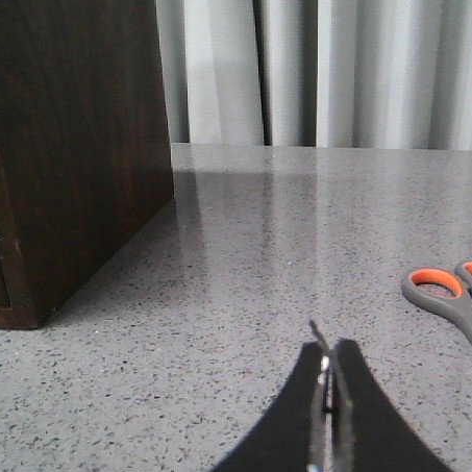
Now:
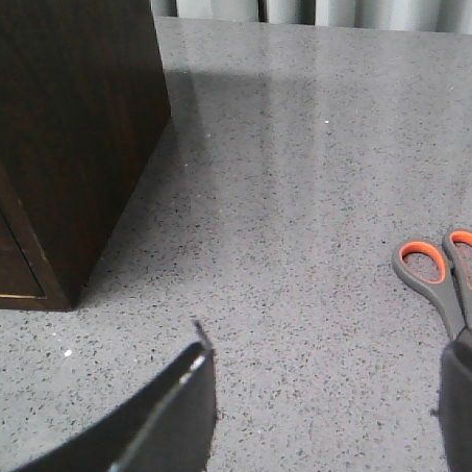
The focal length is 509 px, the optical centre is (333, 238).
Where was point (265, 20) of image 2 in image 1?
[269, 144]
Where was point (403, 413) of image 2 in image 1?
[428, 416]
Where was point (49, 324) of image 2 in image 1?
[8, 340]
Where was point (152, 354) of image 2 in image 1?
[123, 365]
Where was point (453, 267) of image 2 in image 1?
[470, 287]
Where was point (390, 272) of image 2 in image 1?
[399, 298]
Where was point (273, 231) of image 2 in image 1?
[271, 269]
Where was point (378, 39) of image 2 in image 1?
[375, 153]
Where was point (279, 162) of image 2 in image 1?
[280, 223]
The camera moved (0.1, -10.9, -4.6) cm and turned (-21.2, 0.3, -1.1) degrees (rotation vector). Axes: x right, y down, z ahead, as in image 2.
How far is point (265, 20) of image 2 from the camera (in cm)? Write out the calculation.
Same point in image 1: (269, 144)
Lens distortion: small
With the camera's turn undone = (269, 144) rotated by (21.2, -0.3, 1.1) degrees = (260, -78)
Shift in y = -78 - 20 = -98 px
Pixels from centre = -78 - 238 = -316 px
Depth = (focal length · move down - pixels from centre · move ahead) / shift = (509 · (-10.9) - (-316) · (-4.6)) / (-98) = (-5548.1 - 1453.6) / (-98) = -7001.7 / (-98) = 71.4 cm
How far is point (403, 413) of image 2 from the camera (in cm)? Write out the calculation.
Same point in image 1: (428, 416)
Lens distortion: small
With the camera's turn undone = (428, 416) rotated by (21.2, -0.3, 1.1) degrees = (418, 222)
Shift in y = 222 - 413 = -191 px
Pixels from centre = 222 - 238 = -16 px
Depth = (focal length · move down - pixels from centre · move ahead) / shift = (509 · (-10.9) - (-16) · (-4.6)) / (-191) = (-5548.1 - 73.6) / (-191) = -5621.7 / (-191) = 29.4 cm
